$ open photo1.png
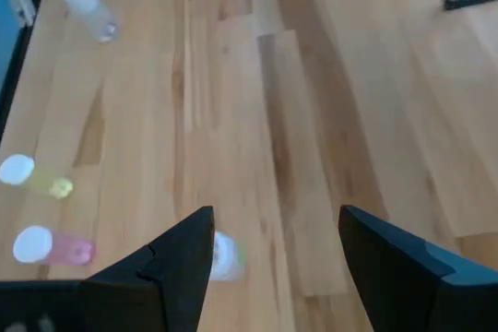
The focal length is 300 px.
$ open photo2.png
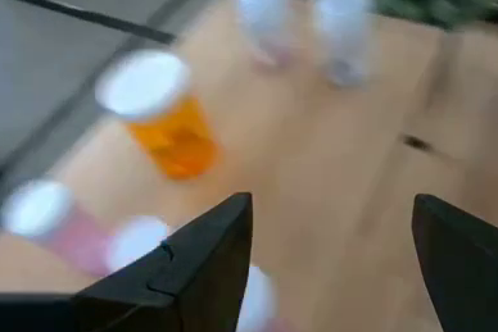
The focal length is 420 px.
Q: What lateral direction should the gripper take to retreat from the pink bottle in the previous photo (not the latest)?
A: right
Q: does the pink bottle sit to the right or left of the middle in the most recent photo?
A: left
